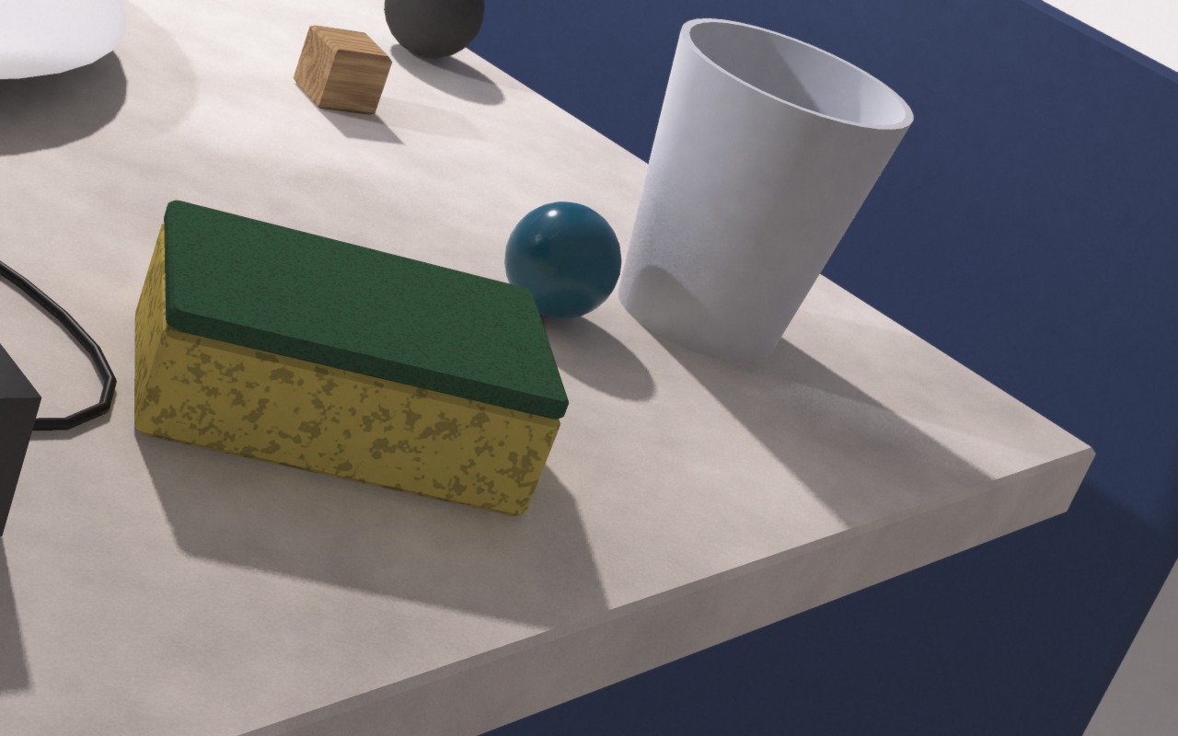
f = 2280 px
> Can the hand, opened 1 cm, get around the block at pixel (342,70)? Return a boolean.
False
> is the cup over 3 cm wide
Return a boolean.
True
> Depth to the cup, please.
It's roughly 76.2 cm from the lens.
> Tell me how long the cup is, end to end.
About 12.1 cm.
